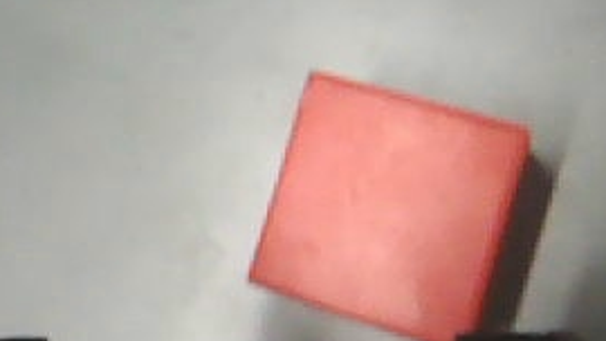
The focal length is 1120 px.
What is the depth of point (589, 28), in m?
0.204
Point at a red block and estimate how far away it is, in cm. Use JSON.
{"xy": [389, 218], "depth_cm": 16.6}
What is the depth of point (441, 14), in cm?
21.2
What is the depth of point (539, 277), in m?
0.202
